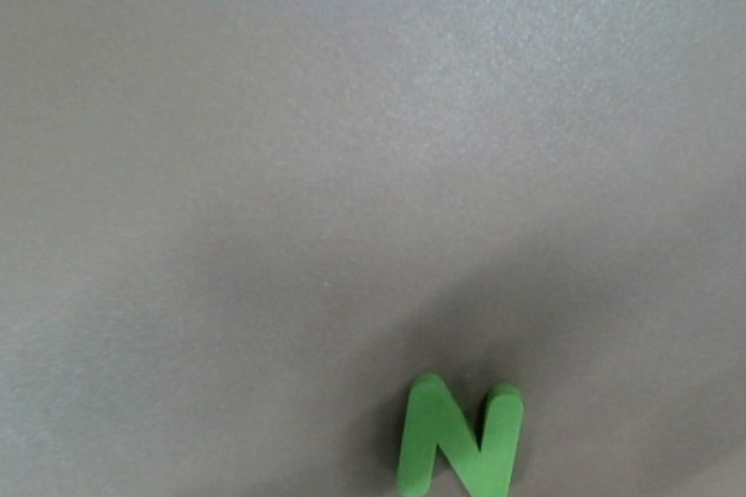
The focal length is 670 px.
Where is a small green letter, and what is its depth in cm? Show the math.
Position in the image: (435, 426)
Edge pixels: (404, 433), (515, 449)
Apparent size = sqrt((515 - 404)^2 + (449 - 433)^2) = 112 px
Physical size ≈ 2.9 cm
Distance = focal length * physical size / apparent size = 670 * 2.9 / 112 = 17.3 cm
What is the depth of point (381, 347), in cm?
17.4
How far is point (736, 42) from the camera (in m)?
0.161
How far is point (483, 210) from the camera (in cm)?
16.8
